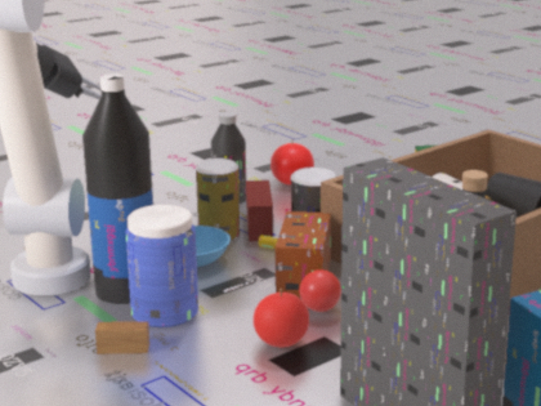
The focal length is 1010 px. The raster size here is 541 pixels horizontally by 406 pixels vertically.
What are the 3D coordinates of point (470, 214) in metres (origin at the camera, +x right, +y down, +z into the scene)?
(0.191, 0.011, 0.959)

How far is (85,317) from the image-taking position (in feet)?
4.57

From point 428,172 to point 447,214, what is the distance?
2.323ft

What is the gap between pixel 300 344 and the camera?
131.0cm

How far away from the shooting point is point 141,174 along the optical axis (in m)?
1.37

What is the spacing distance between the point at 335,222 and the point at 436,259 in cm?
53.2

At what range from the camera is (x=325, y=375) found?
4.062 ft

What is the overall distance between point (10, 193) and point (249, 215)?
36.9 centimetres

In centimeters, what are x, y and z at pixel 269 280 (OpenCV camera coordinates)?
(-0.1, 11.3, 148.8)

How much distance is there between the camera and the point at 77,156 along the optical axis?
2.02 m

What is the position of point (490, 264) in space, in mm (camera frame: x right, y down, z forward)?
(212, 60, 966)

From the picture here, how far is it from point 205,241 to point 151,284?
0.869 ft

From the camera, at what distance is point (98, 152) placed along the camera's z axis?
4.428 feet

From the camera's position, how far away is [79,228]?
146.7 cm

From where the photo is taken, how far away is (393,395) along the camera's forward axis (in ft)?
3.62

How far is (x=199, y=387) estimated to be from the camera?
122.2 cm

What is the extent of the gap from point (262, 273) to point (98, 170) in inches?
11.76
